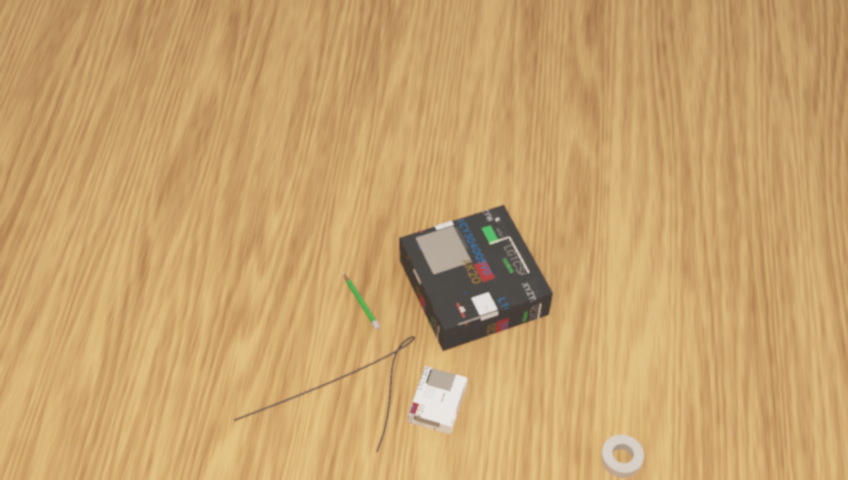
What's the distance from my viewpoint to the box near (474, 277) (m)? Answer: 1.90 metres
Length of the straight line joining the spot at pixel (485, 212) and the box near (474, 277) (m)? Answer: 0.13 metres
Depth of the spot at pixel (433, 314) from the viewer (m)? Answer: 1.88 metres
Camera distance of the spot at pixel (423, 289) (m)? Answer: 1.89 metres
The spot at pixel (139, 26) is how far from the camera (m)? Answer: 2.32 metres
How far away from the viewer does the spot at pixel (485, 212) sit (m)? Answer: 1.98 metres
What's the camera's distance to the spot at pixel (450, 431) (m)? Answer: 1.81 metres
the spot at pixel (468, 317) further from lens than the spot at pixel (466, 148)
Reply YES or NO. Answer: NO
